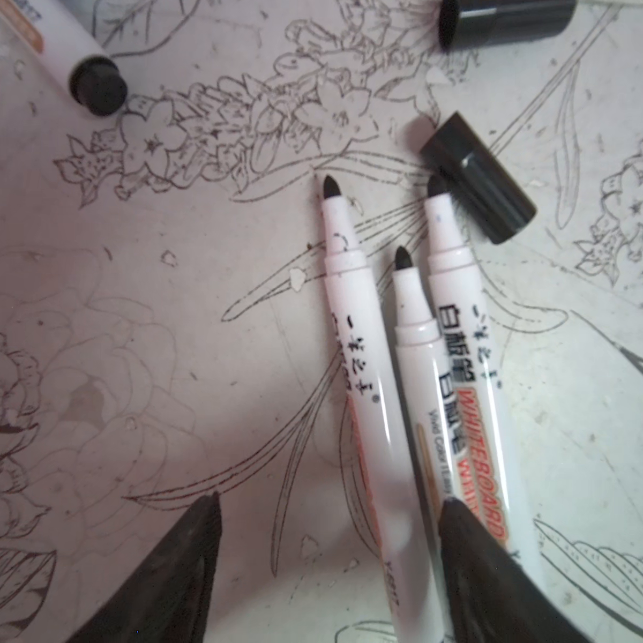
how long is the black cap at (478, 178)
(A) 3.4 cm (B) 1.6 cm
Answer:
A
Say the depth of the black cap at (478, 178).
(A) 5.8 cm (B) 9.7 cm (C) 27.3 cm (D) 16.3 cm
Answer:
B
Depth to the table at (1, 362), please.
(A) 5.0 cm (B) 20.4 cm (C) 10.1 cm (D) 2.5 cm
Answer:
C
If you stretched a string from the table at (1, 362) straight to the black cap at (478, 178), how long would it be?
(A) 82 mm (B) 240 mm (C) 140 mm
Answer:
C
